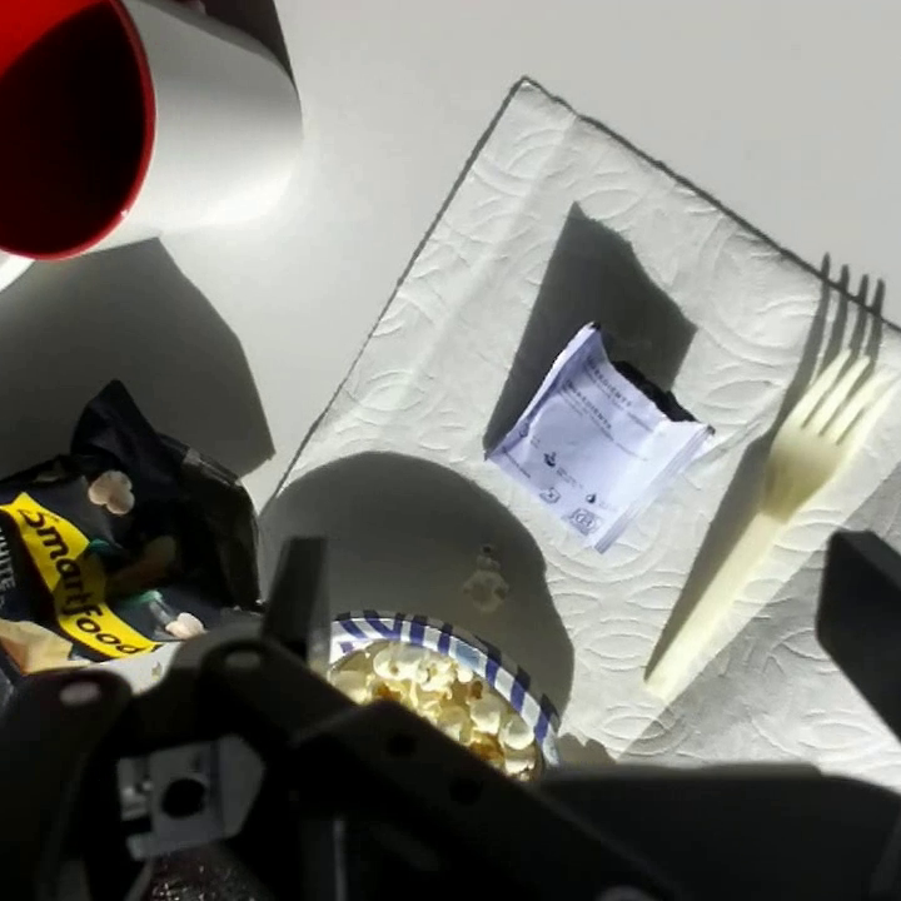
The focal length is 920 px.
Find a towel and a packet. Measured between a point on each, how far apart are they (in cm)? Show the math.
Towel: at (464, 300), depth ~ 36.5 cm
Packet: at (601, 438), depth ~ 34.0 cm
Offset in the image plane ~ 7.4 cm
Depth offset = 36.5 - 34.0 = 2.5 cm
Straight-line distance = sqrt(offset in the image plane**2 + depth offset**2) = sqrt(7.4**2 + 2.5**2) = 7.8 cm
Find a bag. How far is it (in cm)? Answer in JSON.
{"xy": [99, 562], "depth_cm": 40.0}
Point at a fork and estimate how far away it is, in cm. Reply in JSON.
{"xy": [789, 494], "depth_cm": 34.0}
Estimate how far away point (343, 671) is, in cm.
40.8
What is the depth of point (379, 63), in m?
0.35
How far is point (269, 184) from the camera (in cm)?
36.5
